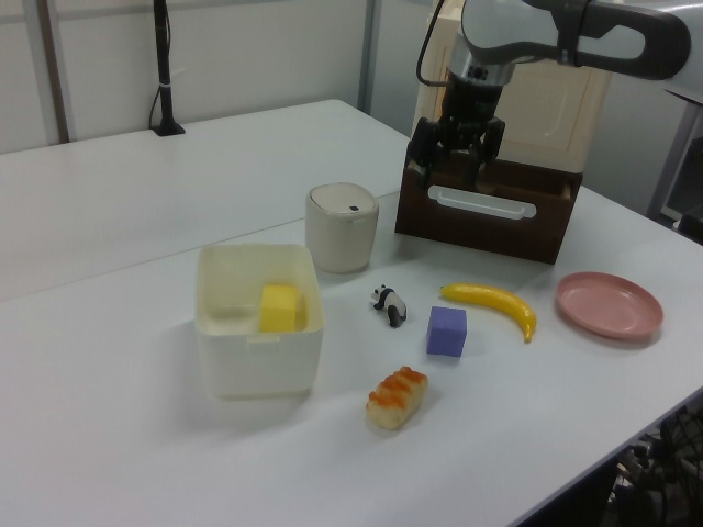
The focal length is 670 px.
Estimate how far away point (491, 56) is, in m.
0.744
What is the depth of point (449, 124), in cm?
92.4
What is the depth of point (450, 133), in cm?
93.4
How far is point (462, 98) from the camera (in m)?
0.897
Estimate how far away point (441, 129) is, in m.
0.929
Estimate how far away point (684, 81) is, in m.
0.628
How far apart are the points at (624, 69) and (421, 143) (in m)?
0.327
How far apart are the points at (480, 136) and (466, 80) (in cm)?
9.3
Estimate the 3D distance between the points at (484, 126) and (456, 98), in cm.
7.9
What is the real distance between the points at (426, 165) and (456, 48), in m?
0.161
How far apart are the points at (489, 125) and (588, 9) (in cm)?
32.3
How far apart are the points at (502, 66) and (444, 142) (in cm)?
13.2
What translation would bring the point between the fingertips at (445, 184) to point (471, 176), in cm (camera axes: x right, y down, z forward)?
4.2, -1.5, 1.2
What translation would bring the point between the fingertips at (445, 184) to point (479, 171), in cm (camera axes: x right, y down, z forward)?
5.2, -2.0, 0.3
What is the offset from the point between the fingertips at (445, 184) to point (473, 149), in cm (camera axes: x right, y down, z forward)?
3.9, -4.9, -2.0
